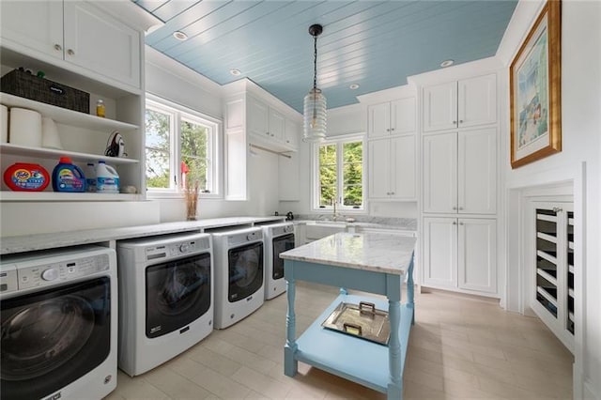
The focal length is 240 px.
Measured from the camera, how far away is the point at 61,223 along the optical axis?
178 centimetres

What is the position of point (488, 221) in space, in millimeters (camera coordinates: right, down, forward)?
(2139, 240, 2682)

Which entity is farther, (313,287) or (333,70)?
(313,287)

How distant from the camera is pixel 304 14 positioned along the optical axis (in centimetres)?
189

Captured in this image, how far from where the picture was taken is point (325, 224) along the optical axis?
3.77 metres

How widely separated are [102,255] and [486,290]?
362 cm

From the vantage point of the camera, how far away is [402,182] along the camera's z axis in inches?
133

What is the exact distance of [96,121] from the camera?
5.97 feet

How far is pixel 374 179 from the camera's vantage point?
3.55 metres

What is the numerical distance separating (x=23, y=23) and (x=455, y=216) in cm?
401

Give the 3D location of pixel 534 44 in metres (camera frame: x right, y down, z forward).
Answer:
(1.86, -1.23, 1.87)

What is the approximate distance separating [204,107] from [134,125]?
1.20 metres

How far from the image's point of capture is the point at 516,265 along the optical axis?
249 cm

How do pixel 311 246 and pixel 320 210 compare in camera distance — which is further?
pixel 320 210

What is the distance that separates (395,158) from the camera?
134 inches

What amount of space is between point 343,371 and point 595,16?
94.2 inches

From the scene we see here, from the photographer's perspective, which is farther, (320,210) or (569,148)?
(320,210)

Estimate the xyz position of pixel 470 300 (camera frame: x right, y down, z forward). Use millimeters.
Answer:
(2017, 1201, 2809)

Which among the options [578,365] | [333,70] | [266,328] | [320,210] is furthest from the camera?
[320,210]

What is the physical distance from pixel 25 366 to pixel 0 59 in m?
1.82

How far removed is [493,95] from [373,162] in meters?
1.53

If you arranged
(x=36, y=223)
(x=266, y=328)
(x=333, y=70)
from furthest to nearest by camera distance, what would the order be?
1. (x=333, y=70)
2. (x=266, y=328)
3. (x=36, y=223)

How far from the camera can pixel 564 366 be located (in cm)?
169
